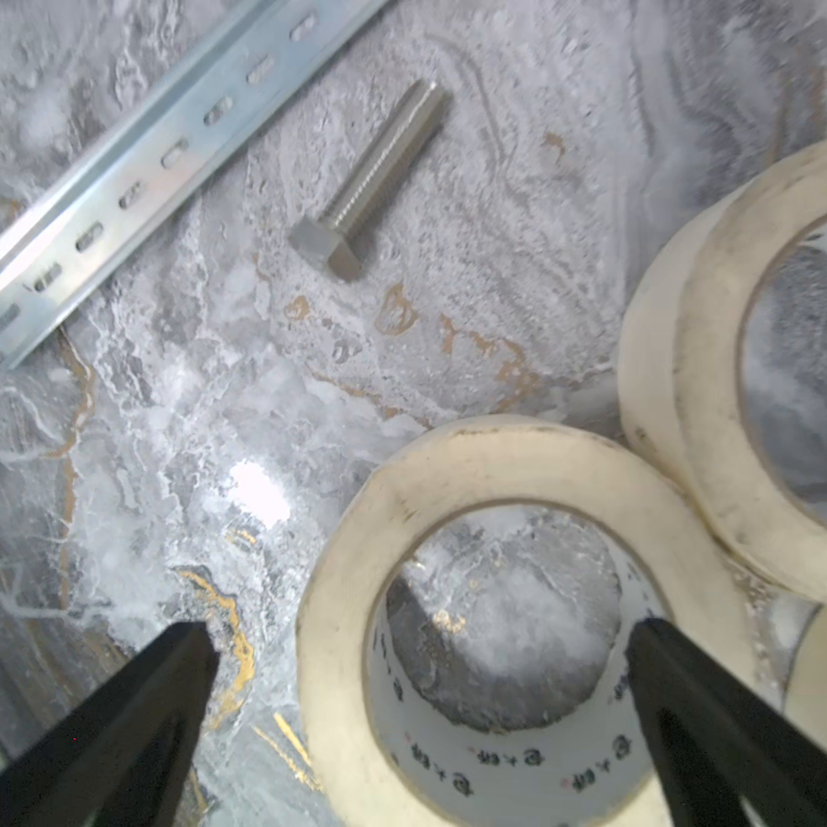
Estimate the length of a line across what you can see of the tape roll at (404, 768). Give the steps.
Actual size ≈ 11.1 cm
Opposite edges: (298, 620), (746, 620)
Size in the image = 746 - 298 = 448 px
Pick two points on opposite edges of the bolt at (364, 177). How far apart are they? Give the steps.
Actual size ≈ 6.5 cm
Opposite edges: (316, 268), (417, 80)
Size in the image = √((417 - 316)² + (268 - 80)²) = 213 px
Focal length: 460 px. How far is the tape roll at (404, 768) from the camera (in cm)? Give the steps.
Distance from the camera = focal length · actual size / size in the image = 460 · 11.1 / 448 = 11.4 cm
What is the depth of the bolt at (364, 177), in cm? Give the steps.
Distance from the camera = focal length · actual size / size in the image = 460 · 6.5 / 213 = 14.0 cm
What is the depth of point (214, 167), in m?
0.153
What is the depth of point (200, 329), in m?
0.158
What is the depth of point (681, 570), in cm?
11.4
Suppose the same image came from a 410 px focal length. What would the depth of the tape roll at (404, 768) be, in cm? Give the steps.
Distance from the camera = focal length · actual size / size in the image = 410 · 11.1 / 448 = 10.2 cm
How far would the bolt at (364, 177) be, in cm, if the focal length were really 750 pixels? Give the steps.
Distance from the camera = focal length · actual size / size in the image = 750 · 6.5 / 213 = 22.9 cm
